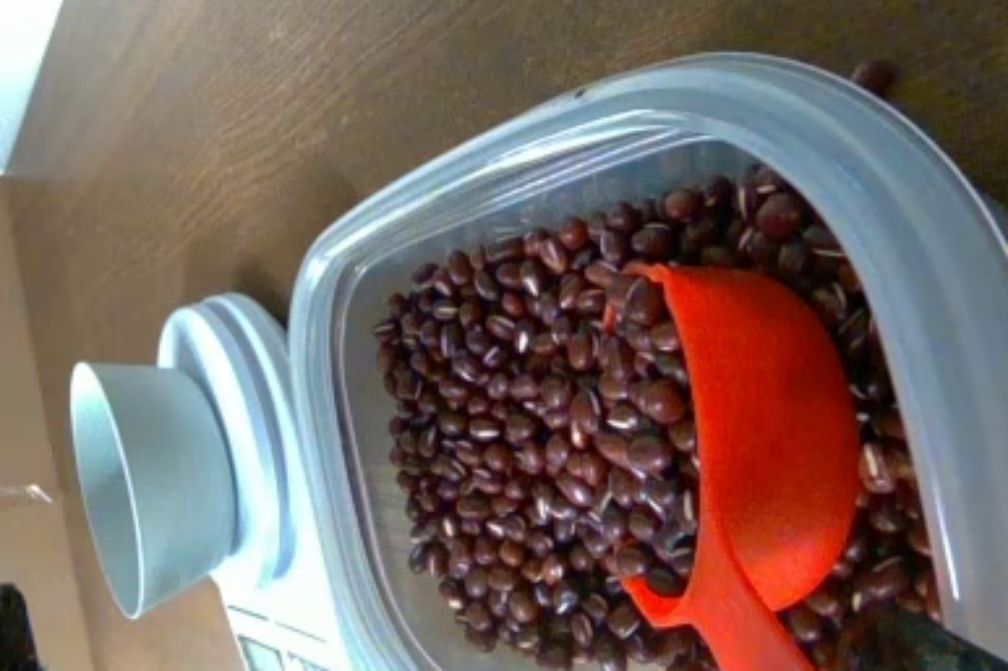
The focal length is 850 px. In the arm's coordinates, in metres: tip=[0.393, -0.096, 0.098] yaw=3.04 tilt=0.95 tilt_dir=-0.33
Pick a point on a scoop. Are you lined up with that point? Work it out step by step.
Scoop: pixel (769, 385)
Going straight down, the gripper lands at: (930, 431)
Offset right in the image ≈ 0.001 m
Offset up in the image ≈ 0.020 m
Image right, in the arm's axes = (cos(yaw), sin(yaw)) = (cos(3.04), sin(3.04)) = (-0.995, 0.101)
Image up, in the arm's axes = (-sin(yaw), cos(yaw)) = (-0.101, -0.995)
Move = offset right × image right + offset up × image up = 0.001 × (-0.995, 0.101) + 0.020 × (-0.101, -0.995) = (-0.003, -0.020) m
Goal = tip + move = (0.393, -0.096) + (-0.003, -0.020) = (0.390, -0.116) m
Length of the move = √((-0.003)² + (-0.020)²) = 0.02022 m
Lined up (within 0.02 m)? 0.02022 ≥ 0.02, so no
